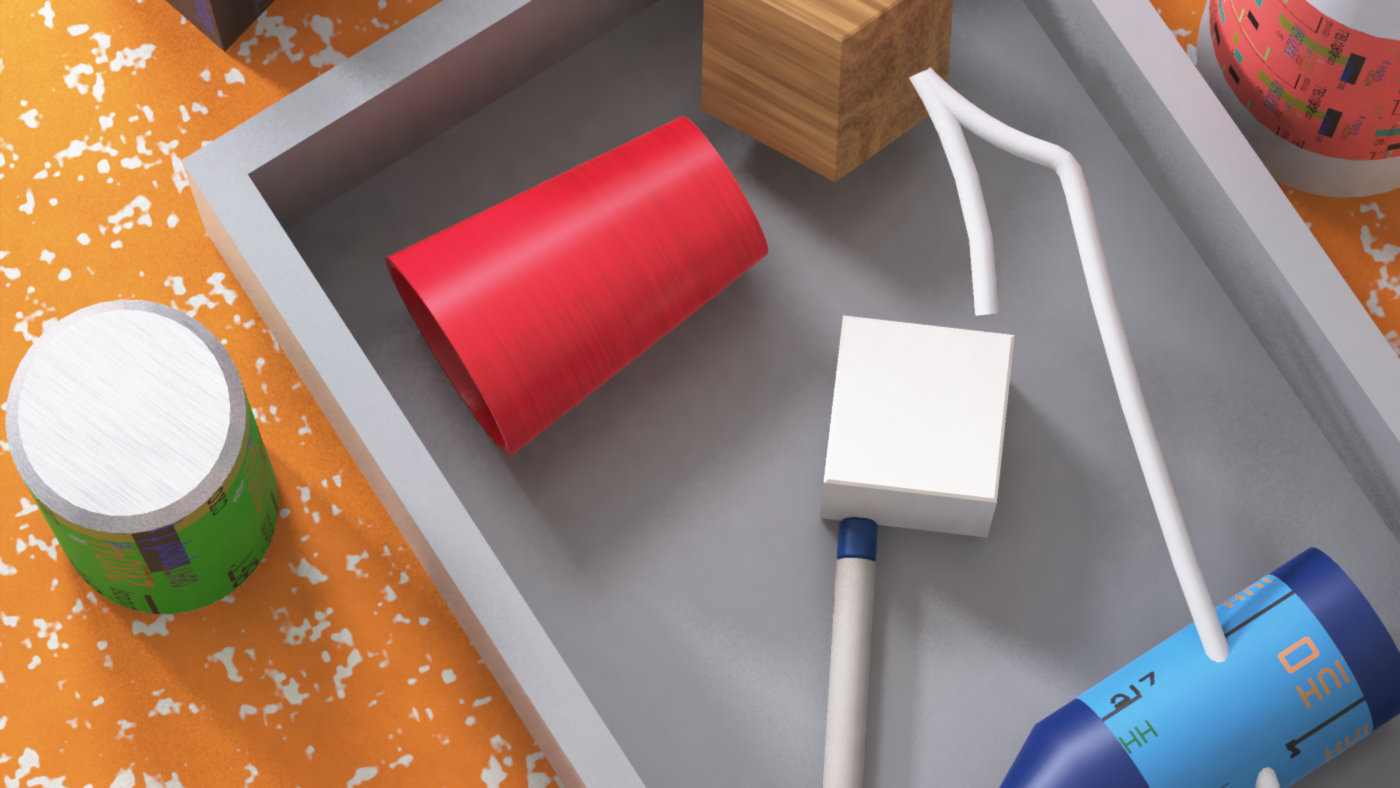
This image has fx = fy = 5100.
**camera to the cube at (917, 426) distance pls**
4.8 ft.

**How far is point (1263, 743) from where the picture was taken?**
4.7 ft.

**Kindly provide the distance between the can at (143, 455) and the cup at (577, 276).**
0.5 ft.

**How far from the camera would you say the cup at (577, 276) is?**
4.8 ft.

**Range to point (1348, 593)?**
4.8 ft.

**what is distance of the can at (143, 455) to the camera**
4.6 ft.

